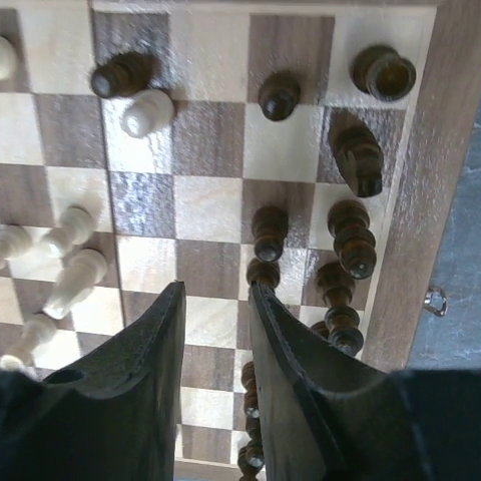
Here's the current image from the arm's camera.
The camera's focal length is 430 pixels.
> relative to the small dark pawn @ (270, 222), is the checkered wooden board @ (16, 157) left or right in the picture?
left
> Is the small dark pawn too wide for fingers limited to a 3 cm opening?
no
